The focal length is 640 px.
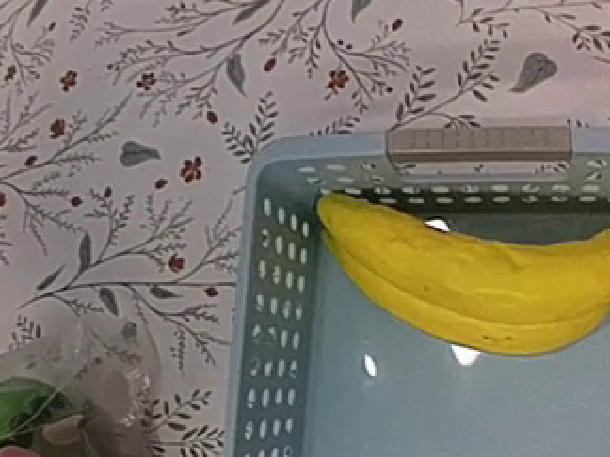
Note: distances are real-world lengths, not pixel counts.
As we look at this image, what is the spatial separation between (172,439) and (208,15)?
0.282 meters

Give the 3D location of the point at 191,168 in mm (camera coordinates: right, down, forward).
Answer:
(-72, -39, 403)

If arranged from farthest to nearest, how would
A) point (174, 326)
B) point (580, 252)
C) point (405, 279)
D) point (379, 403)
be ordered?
point (174, 326) > point (379, 403) > point (405, 279) > point (580, 252)

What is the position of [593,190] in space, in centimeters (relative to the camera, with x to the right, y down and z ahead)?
(13.7, -1.9, 28.4)

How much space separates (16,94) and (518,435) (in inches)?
17.22

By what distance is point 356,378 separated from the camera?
0.337m

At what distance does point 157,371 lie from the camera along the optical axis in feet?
1.243

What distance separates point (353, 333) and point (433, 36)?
0.594 feet

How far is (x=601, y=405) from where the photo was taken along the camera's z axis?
0.961 ft

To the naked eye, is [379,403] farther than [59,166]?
No

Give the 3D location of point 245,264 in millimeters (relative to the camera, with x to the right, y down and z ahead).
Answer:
(-26, 16, 283)

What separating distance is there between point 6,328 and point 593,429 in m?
0.388

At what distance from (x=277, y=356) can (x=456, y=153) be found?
12.9cm

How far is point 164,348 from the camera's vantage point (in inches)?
14.98

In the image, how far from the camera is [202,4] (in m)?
0.431

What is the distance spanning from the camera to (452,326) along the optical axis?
0.298 meters

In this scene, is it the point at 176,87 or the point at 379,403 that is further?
the point at 176,87

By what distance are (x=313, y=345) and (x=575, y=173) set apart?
0.165 meters

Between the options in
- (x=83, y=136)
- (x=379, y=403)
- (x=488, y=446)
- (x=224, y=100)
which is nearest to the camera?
(x=488, y=446)

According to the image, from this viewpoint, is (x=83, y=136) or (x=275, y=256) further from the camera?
(x=83, y=136)

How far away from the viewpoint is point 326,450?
332mm

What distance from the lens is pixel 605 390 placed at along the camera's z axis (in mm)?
294

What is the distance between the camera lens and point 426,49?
0.370 meters
